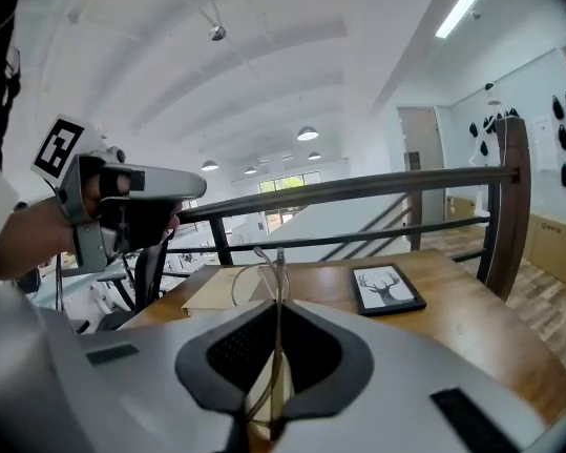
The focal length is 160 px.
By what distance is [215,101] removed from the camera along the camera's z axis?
2995mm

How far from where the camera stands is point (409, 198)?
5.425 ft

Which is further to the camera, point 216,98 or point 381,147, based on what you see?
point 216,98

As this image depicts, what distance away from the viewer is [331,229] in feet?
6.782

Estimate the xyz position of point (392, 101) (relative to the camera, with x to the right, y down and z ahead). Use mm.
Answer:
(2028, -2287, 2101)

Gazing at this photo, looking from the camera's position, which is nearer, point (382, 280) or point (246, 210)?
point (382, 280)

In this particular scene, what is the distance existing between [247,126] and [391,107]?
4.008 m

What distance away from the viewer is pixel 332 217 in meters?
2.029

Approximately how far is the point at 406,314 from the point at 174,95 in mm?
4467

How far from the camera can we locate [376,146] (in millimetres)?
2802

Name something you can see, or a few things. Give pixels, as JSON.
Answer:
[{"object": "glasses", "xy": [277, 262]}]

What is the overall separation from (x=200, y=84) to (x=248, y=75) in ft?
3.320

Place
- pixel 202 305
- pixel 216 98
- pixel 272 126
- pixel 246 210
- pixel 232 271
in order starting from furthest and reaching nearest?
pixel 272 126 → pixel 216 98 → pixel 246 210 → pixel 232 271 → pixel 202 305

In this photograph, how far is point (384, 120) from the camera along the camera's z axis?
88.80 inches

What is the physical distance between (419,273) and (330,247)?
5.779 ft

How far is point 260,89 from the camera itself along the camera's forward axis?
291.4cm

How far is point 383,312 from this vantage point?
284 millimetres

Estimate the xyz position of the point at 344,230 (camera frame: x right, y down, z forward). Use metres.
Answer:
(0.821, 0.060, 2.027)
